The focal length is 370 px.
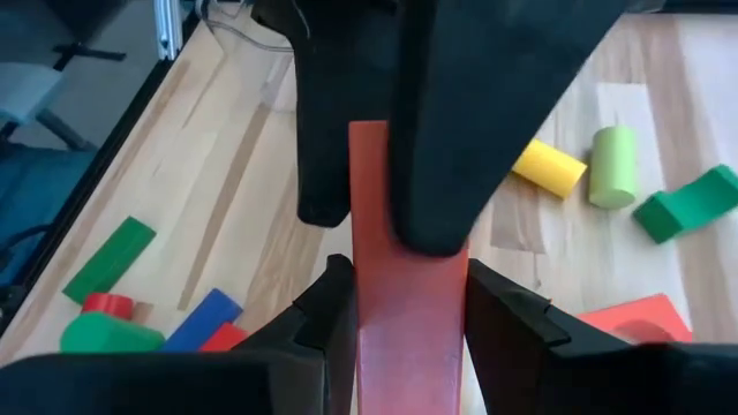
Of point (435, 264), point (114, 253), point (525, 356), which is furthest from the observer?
point (114, 253)

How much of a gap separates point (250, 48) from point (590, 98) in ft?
1.178

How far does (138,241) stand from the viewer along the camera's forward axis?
308 mm

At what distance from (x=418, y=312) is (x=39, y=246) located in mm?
380

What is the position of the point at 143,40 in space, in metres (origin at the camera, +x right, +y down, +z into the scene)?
(-1.139, -0.819, 1.819)

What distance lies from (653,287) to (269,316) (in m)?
0.274

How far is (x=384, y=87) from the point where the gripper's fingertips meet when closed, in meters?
0.056

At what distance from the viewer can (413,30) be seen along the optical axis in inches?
2.05

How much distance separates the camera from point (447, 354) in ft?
0.332

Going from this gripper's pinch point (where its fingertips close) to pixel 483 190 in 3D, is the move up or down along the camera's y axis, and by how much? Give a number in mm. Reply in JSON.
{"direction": "up", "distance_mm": 22}

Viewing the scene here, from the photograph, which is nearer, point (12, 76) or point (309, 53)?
point (309, 53)

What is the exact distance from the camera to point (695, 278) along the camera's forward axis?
25.9 cm

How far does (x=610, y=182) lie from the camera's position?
0.272 metres

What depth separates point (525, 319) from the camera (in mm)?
68

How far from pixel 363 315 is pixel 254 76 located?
1.219ft

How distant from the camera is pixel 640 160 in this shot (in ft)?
1.007

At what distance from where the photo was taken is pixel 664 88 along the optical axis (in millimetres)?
340

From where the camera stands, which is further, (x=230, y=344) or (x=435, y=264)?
(x=230, y=344)

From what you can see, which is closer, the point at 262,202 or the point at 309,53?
the point at 309,53

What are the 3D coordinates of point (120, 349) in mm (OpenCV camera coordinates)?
(-160, 88, 232)

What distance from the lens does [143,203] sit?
338 mm

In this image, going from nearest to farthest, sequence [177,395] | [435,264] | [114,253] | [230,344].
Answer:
[177,395]
[435,264]
[230,344]
[114,253]

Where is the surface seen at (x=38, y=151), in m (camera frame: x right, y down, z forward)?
(-0.549, -0.092, 0.605)

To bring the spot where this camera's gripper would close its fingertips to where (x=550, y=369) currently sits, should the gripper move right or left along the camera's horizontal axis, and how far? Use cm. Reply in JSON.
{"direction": "right", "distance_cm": 1.7}

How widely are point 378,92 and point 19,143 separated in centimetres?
78.8

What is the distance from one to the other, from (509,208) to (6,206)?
0.671 m

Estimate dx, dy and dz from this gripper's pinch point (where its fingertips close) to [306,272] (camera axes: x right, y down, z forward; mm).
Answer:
(-65, 31, 181)
